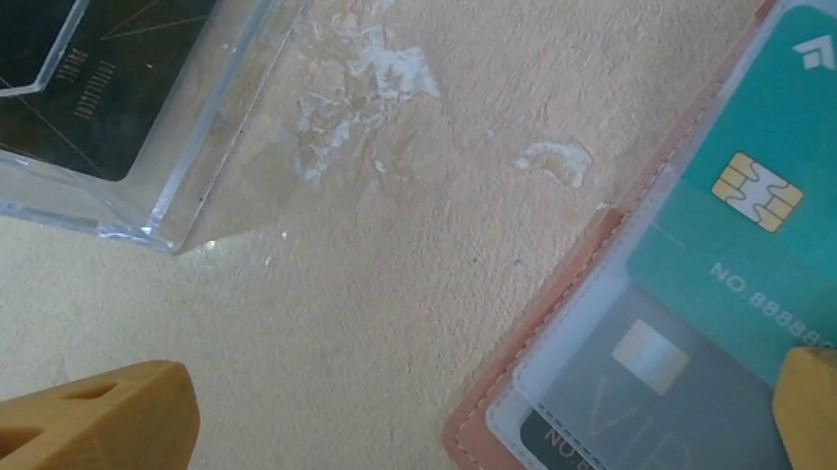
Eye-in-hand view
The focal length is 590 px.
Input: From the camera's view, which of left or right makes the statement 'the black card at pixel (86, 124) lies to the ___ of the teal credit card at pixel (807, 228)' untrue?
1. right 2. left
Output: 1
Input: Which of the teal credit card at pixel (807, 228) or the black card at pixel (86, 124) sits with a smaller gap to the image's upper border?
1. the black card 2. the teal credit card
Output: 1
Input: A speaker who always confuses left and right asks for 'the right one' of the teal credit card at pixel (807, 228) and the black card at pixel (86, 124) in this picture. Which do they actually want, the teal credit card at pixel (807, 228) or the black card at pixel (86, 124)?
1. the teal credit card 2. the black card
Output: 2
Input: A robot must accept the correct claim about distance to the camera. Which does it accept: the black card at pixel (86, 124) is nearer or the teal credit card at pixel (807, 228) is nearer?
1. the black card is nearer 2. the teal credit card is nearer
Output: 2
Input: If the black card at pixel (86, 124) were picked up and set down right beside the teal credit card at pixel (807, 228), would it have moved mostly away from the camera or toward the camera?
1. toward the camera 2. away from the camera
Output: 1
